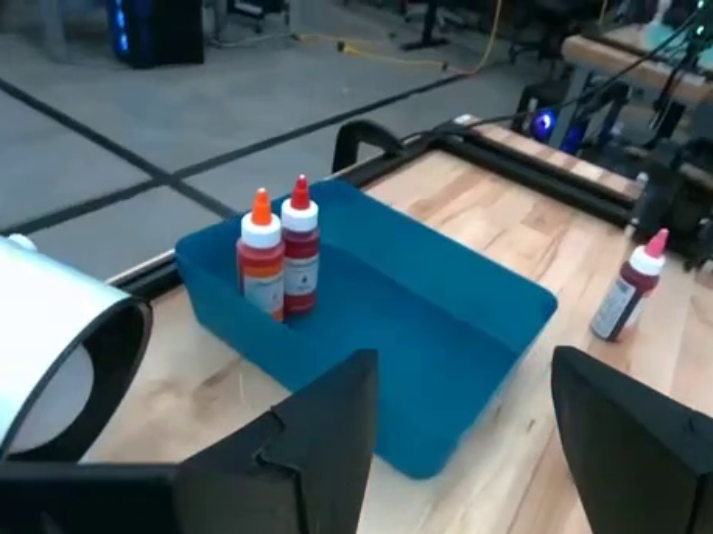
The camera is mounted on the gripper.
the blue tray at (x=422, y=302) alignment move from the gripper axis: 1.3 cm left / 12.5 cm down.
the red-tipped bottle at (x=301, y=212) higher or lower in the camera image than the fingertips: Higher.
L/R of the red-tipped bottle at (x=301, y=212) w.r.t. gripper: Left.
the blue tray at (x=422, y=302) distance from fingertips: 37.3 cm.
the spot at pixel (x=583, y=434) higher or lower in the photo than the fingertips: Lower.
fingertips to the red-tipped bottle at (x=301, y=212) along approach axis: 28.2 cm.
